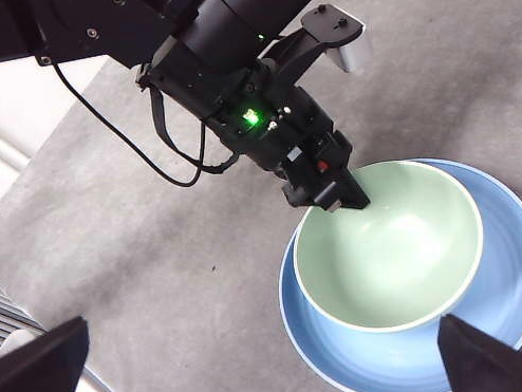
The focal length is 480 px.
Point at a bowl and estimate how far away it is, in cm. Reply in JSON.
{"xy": [387, 244], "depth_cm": 39.8}
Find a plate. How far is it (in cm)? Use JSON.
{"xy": [508, 313], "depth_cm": 32.6}
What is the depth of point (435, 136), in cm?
43.4
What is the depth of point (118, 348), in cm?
49.4
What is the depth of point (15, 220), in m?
0.721
